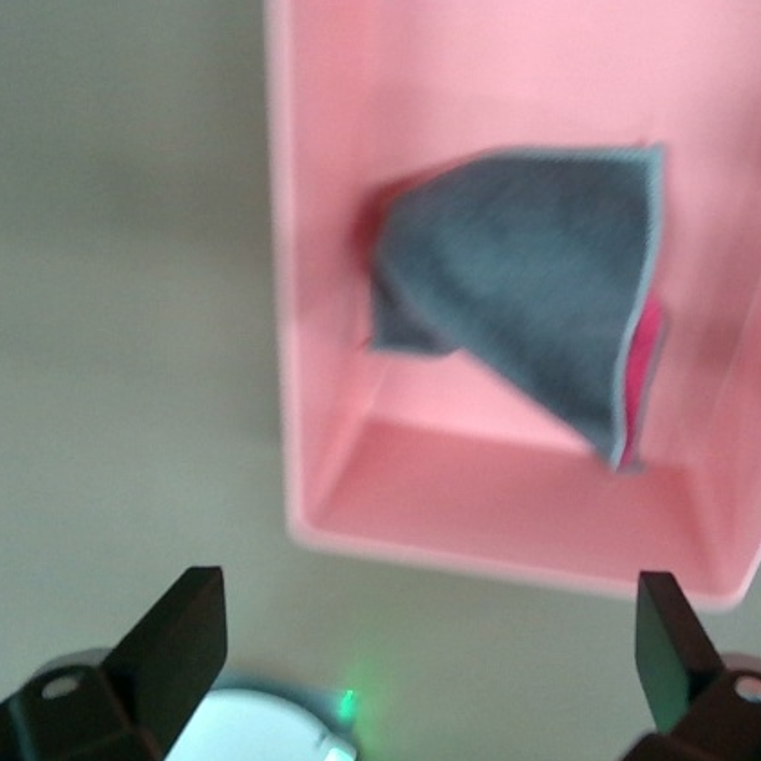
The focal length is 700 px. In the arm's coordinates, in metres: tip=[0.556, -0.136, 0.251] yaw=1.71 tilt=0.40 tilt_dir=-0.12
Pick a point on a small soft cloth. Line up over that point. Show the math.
Small soft cloth: pixel (514, 261)
Spot straight below the gripper: (503, 241)
Gap right in the picture ≈ 0.006 m
Gap up in the picture ≈ -0.011 m
Picture right, in the arm's axes = (cos(yaw), sin(yaw)) = (cos(1.71), sin(1.71)) = (-0.139, 0.990)
Picture up, in the arm's axes = (-sin(yaw), cos(yaw)) = (-0.990, -0.139)
Move = gap right · picture right + gap up · picture up = 0.006 · (-0.139, 0.990) + (-0.011) · (-0.990, -0.139) = (0.010, 0.007) m
Goal = tip + move = (0.556, -0.136) + (0.010, 0.007) = (0.566, -0.129) m
Length of the move = √(0.010² + 0.007²) = 0.012 m
Lined up before the move (within 0.02 m)? 0.012 < 0.02, so yes
